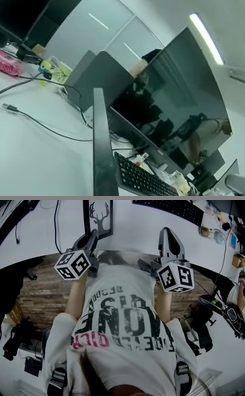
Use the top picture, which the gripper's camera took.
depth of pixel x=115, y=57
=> 287.7 cm
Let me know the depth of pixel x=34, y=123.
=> 24.5 cm
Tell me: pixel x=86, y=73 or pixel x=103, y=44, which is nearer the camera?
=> pixel x=86, y=73
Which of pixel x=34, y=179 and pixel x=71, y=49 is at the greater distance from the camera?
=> pixel x=71, y=49
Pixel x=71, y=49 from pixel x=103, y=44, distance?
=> 67.7 cm
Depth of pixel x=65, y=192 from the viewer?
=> 15.3 cm
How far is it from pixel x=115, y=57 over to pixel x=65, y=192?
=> 290.8 cm
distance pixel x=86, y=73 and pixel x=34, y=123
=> 29.4 cm
